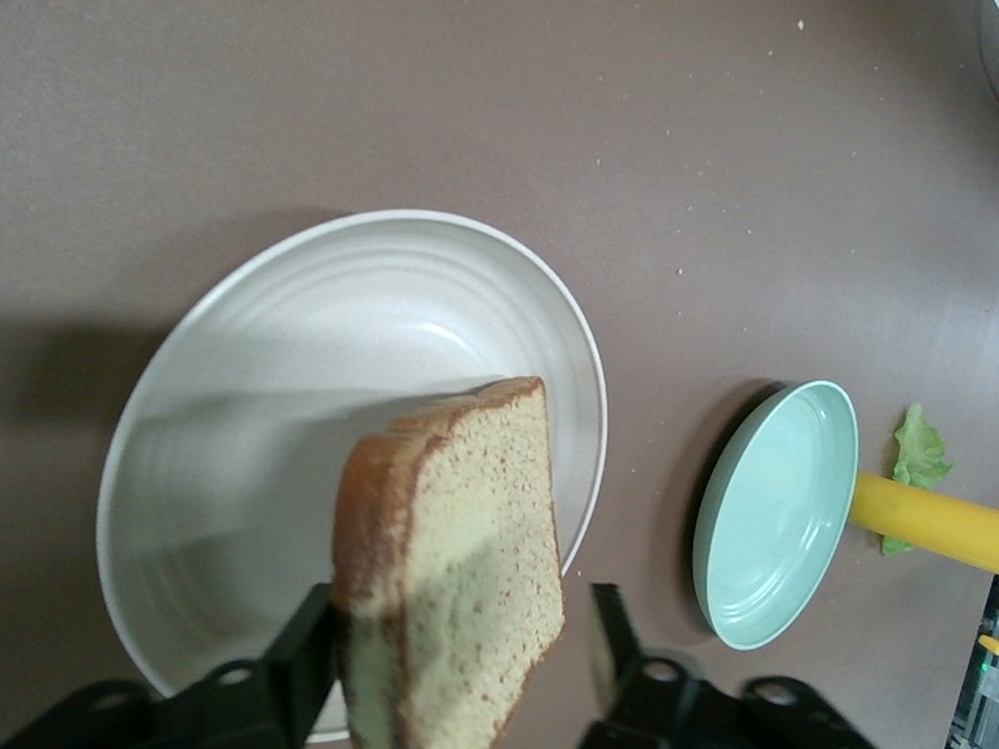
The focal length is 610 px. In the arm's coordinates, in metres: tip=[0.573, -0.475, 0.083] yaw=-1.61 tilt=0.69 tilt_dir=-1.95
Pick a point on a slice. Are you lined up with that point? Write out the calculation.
Slice: at (455, 570)
Where the gripper would land if it went straight down: (466, 610)
Gap right in the picture ≈ -0.006 m
Gap up in the picture ≈ 0.017 m
Picture right, in the arm's axes = (cos(yaw), sin(yaw)) = (cos(-1.61), sin(-1.61)) = (-0.039, -0.999)
Picture up, in the arm's axes = (-sin(yaw), cos(yaw)) = (0.999, -0.039)
Move = gap right × picture right + gap up × picture up = -0.006 × (-0.039, -0.999) + 0.017 × (0.999, -0.039) = (0.017, 0.005) m
Goal = tip + move = (0.573, -0.475) + (0.017, 0.005) = (0.590, -0.470) m
Length of the move = √(0.017² + 0.005²) = 0.018 m
Lined up (within 0.02 m)? 0.018 < 0.02, so yes
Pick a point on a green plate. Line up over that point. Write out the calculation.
Green plate: at (776, 517)
Where the gripper would land if it went straight down: (466, 610)
Gap right in the picture ≈ 0.354 m
Gap up in the picture ≈ -0.142 m, ignoring height (the point only appears above the landing spot because of the viewpoint)
Picture right, in the arm's axes = (cos(yaw), sin(yaw)) = (cos(-1.61), sin(-1.61)) = (-0.039, -0.999)
Picture up, in the arm's axes = (-sin(yaw), cos(yaw)) = (0.999, -0.039)
Move = gap right × picture right + gap up × picture up = 0.354 × (-0.039, -0.999) + (-0.142) × (0.999, -0.039) = (-0.156, -0.348) m
Goal = tip + move = (0.573, -0.475) + (-0.156, -0.348) = (0.417, -0.823) m
Length of the move = √((-0.156)² + (-0.348)²) = 0.381 m
Lined up already (within 0.02 m)? 0.381 ≥ 0.02, so no
